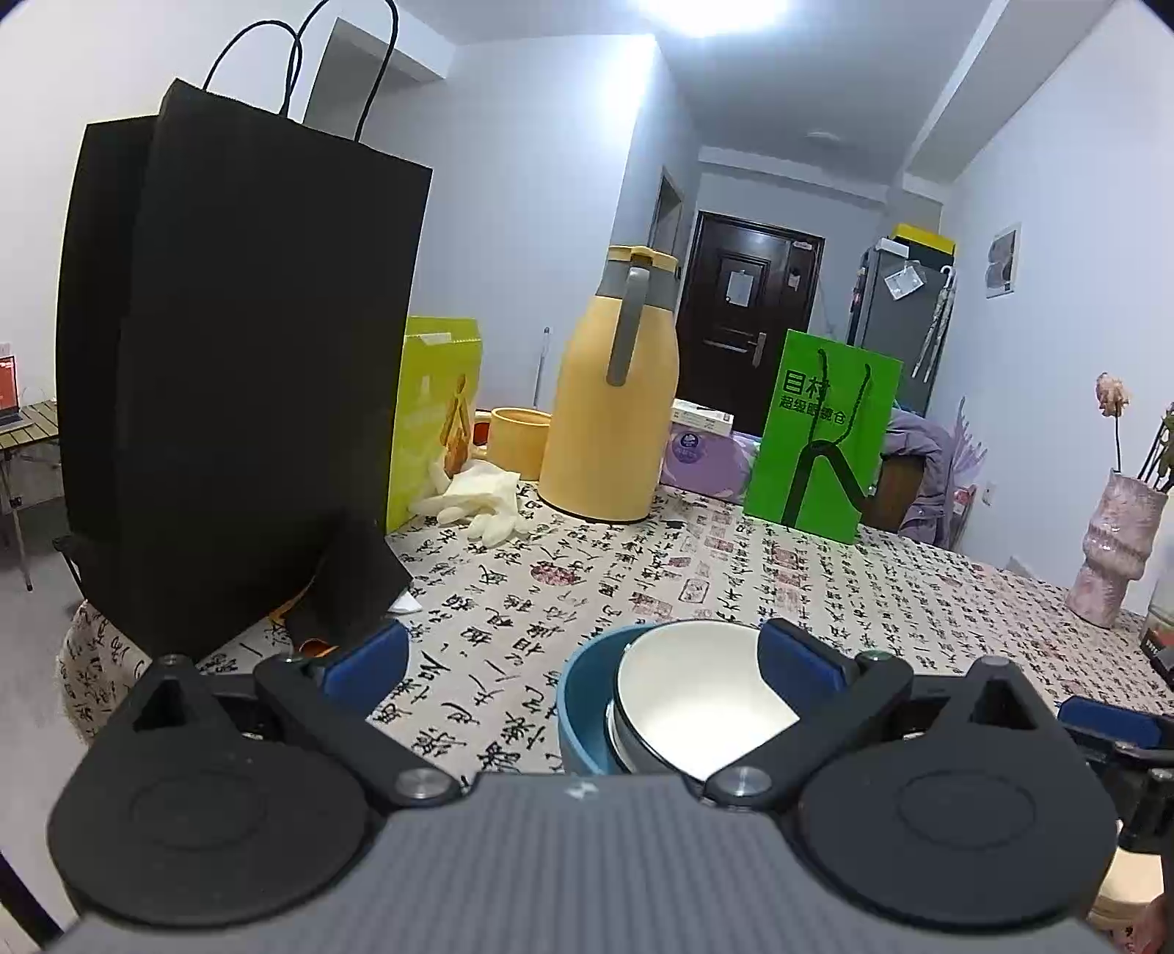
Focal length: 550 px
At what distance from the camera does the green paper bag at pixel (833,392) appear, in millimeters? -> 703 mm.
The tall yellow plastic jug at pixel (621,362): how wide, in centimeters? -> 14 cm.
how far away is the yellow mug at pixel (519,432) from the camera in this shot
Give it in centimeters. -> 72 cm.
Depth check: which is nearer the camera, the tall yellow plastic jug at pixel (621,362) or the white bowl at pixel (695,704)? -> The white bowl.
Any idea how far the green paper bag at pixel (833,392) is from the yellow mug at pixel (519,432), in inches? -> 17 in.
